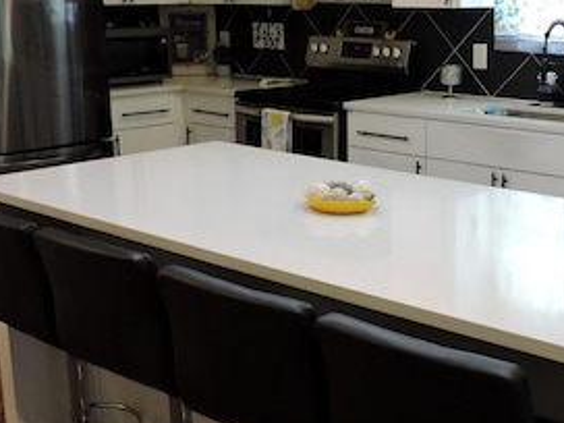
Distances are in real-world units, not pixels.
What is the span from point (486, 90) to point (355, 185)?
2.45m

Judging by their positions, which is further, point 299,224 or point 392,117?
point 392,117

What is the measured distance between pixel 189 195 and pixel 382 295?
1.00 metres

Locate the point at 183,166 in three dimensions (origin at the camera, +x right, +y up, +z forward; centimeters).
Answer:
(-31, 14, 305)

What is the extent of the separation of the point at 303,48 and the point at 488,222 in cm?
352

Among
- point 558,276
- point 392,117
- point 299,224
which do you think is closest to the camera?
point 558,276

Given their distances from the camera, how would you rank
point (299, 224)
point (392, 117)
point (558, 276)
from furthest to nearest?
point (392, 117) → point (299, 224) → point (558, 276)

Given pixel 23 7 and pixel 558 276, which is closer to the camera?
pixel 558 276

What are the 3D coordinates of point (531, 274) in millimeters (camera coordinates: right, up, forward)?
(502, -127, 1855)

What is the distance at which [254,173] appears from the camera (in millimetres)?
2942

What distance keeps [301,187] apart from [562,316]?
48.6 inches

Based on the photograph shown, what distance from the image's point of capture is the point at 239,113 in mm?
5117

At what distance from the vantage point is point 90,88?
4862mm

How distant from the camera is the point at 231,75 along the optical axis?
20.0ft

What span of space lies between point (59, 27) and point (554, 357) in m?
3.66

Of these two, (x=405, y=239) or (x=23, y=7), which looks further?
(x=23, y=7)

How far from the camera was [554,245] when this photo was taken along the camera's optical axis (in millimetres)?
2058

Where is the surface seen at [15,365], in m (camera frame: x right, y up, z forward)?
(-0.81, -0.47, 3.01)

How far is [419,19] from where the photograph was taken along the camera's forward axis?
497 centimetres

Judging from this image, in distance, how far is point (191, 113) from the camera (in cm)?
562

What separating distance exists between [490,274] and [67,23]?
333 cm

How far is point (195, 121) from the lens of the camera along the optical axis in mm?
5596

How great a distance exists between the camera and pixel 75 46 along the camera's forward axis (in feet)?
15.6
